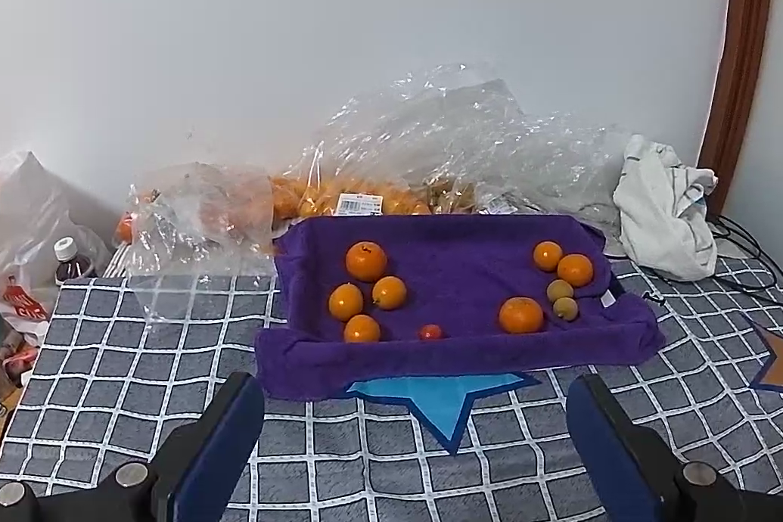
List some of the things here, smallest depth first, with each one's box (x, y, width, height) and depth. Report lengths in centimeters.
1. orange fruit: [343, 314, 38, 29]; 39.5 cm
2. orange fruit: [499, 297, 45, 37]; 41.9 cm
3. orange fruit: [328, 283, 36, 39]; 42.6 cm
4. orange fruit: [371, 275, 36, 35]; 44.5 cm
5. orange fruit: [345, 241, 43, 42]; 47.2 cm
6. orange fruit: [557, 254, 37, 34]; 48.1 cm
7. clear plastic bag: [127, 163, 147, 158]; 48.3 cm
8. orange fruit: [533, 241, 30, 31]; 51.0 cm
9. purple towel: [255, 215, 408, 184]; 51.5 cm
10. white cloth: [613, 135, 105, 146]; 53.0 cm
11. clear plastic bag: [272, 64, 357, 181]; 62.5 cm

